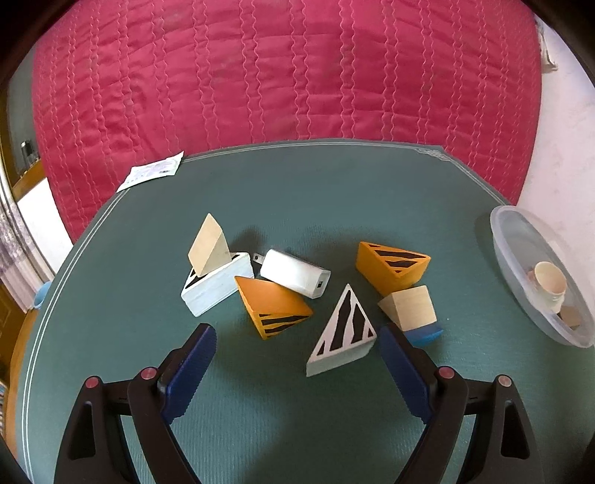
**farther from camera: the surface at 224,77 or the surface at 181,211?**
The surface at 224,77

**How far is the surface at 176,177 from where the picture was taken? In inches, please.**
13.9 inches

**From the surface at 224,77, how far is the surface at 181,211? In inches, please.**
12.6 inches

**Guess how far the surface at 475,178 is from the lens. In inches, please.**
13.8 inches

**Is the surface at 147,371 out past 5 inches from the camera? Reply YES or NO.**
NO

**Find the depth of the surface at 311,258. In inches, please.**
7.9 inches

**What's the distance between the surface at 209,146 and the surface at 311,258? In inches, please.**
15.9 inches

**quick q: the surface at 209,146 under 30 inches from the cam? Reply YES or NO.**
YES

